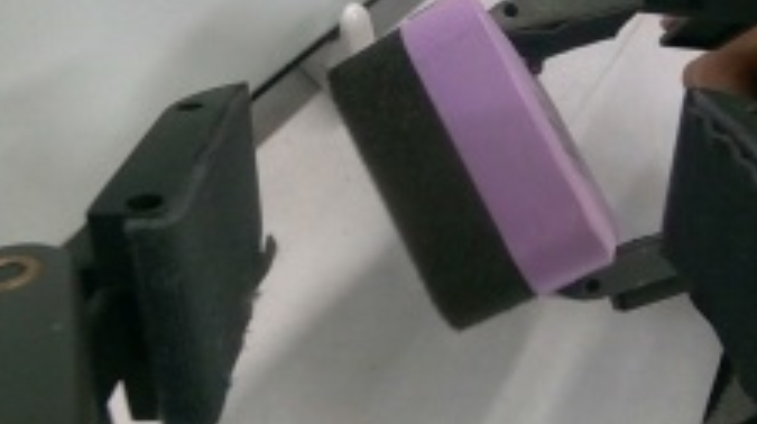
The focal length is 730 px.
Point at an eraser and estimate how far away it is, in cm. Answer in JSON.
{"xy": [499, 143], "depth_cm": 10.5}
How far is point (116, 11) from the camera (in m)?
0.155
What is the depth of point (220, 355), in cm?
9.0
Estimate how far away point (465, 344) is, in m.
0.240
